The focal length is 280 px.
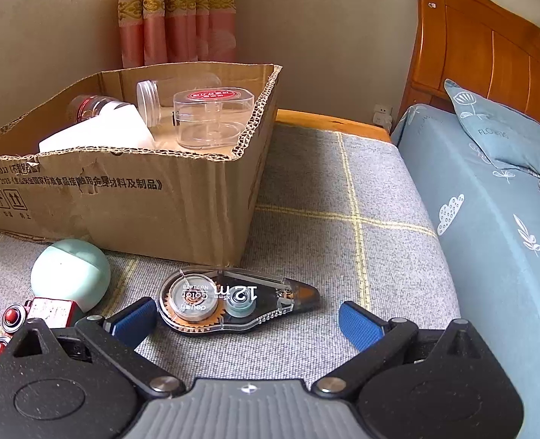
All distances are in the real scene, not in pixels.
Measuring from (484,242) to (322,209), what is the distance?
1.621ft

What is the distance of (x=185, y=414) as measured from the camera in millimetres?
43

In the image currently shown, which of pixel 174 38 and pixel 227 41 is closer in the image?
pixel 174 38

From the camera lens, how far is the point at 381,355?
0.068m

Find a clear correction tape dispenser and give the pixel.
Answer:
(232, 299)

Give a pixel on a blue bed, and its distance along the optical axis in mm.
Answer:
[486, 212], 482 mm

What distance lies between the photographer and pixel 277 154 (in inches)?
10.91

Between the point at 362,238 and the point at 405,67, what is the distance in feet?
3.934

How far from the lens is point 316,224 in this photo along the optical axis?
0.207m

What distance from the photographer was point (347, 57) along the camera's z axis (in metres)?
1.045

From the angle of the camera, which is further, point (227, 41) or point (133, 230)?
point (227, 41)

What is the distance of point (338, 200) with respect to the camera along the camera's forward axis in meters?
0.231

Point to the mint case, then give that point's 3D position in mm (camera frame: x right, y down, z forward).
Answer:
(71, 275), at (-112, 30, 128)

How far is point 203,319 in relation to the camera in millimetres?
135

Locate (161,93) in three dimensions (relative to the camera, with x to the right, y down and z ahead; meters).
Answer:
(-0.137, -0.166, 0.322)

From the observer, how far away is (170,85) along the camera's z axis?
12.39 inches

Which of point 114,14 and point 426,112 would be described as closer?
point 114,14

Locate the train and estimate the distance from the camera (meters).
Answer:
(46,311), 0.103 meters

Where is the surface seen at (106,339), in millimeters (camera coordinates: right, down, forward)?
(-48, 35, 68)

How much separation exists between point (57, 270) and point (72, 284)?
0.017 meters

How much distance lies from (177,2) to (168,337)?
708 millimetres
